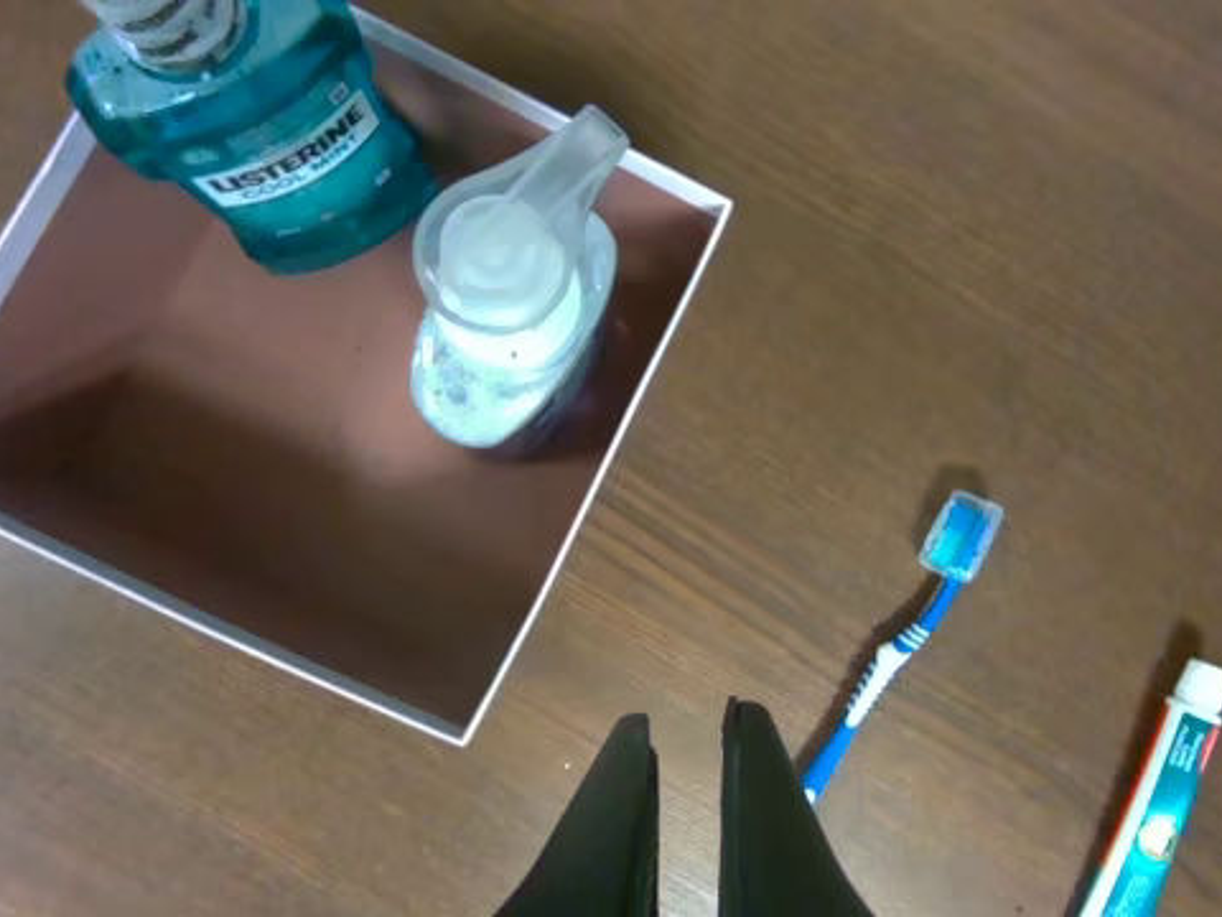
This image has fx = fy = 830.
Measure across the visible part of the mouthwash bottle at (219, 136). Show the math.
True size ≈ 10.2 cm
Edges: (98, 136), (413, 136)
Size in the image = 413 - 98 = 315 px
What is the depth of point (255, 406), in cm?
33.8
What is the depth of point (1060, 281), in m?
0.38
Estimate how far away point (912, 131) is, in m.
0.38
